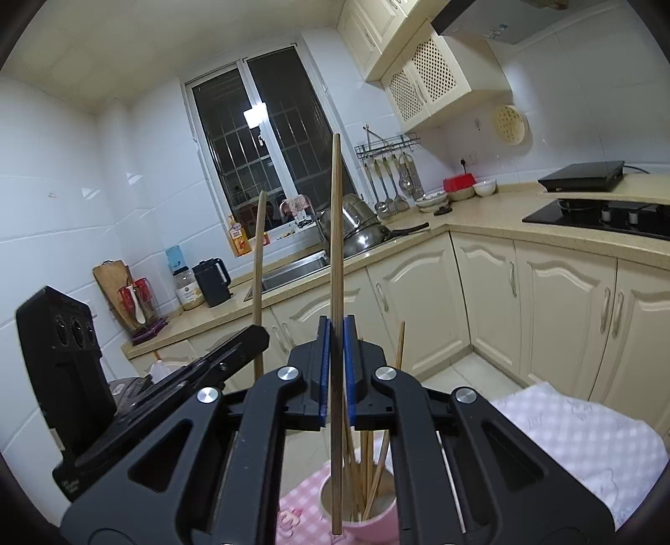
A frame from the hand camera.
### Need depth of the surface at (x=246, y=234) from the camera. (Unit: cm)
159

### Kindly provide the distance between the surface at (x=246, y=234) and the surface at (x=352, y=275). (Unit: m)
0.86

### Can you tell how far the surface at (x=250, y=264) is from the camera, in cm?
155

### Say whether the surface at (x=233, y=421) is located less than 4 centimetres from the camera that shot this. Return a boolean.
False

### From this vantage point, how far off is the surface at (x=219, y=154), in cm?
149

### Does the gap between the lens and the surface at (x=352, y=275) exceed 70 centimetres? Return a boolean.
True

